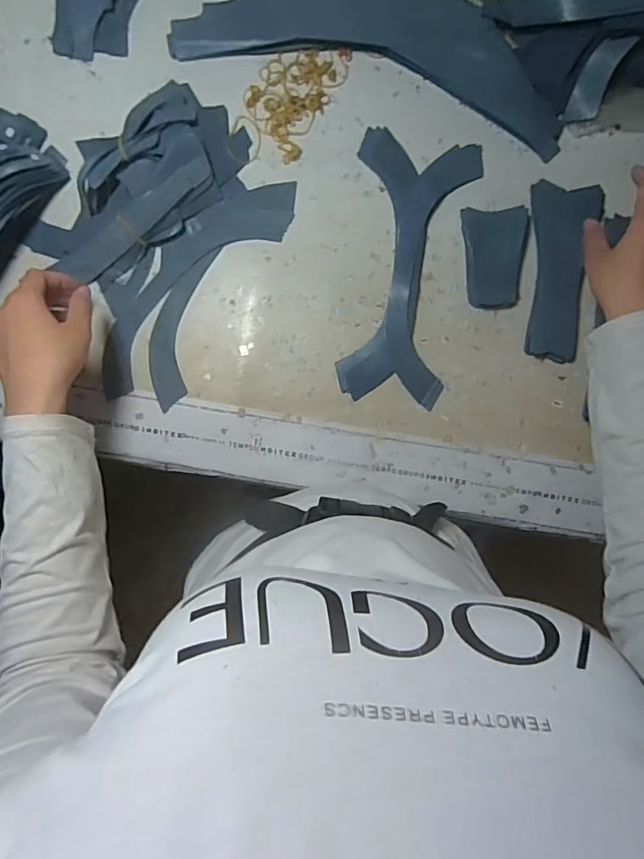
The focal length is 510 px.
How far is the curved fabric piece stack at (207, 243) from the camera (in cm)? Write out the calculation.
Opposite edges: (295, 183), (159, 403)
Actual size ≈ 24.8 cm
Size in pixels = √((295 − 159)² + (403 − 183)²) = 259 px
Depth = focal length × actual size ÷ size in pixels = 510 × 24.8 ÷ 259 = 48.8 cm
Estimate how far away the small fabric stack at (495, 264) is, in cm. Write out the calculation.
Opposite edges: (494, 211), (497, 310)
Actual size ≈ 9.3 cm
Size in pixels = √((497 − 494)² + (310 − 211)²) = 99 px
Depth = focal length × actual size ÷ size in pixels = 510 × 9.3 ÷ 99 = 47.9 cm
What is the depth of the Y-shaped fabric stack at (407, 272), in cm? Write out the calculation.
Opposite edges: (399, 143), (352, 399)
Actual size ≈ 24.9 cm
Size in pixels = √((399 − 352)² + (399 − 143)²) = 260 px
Depth = focal length × actual size ÷ size in pixels = 510 × 24.9 ÷ 260 = 48.8 cm
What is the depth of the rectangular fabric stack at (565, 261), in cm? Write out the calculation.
Opposite edges: (565, 189), (559, 363)
Actual size ≈ 16.6 cm
Size in pixels = √((565 − 559)² + (363 − 189)²) = 174 px
Depth = focal length × actual size ÷ size in pixels = 510 × 16.6 ÷ 174 = 48.7 cm
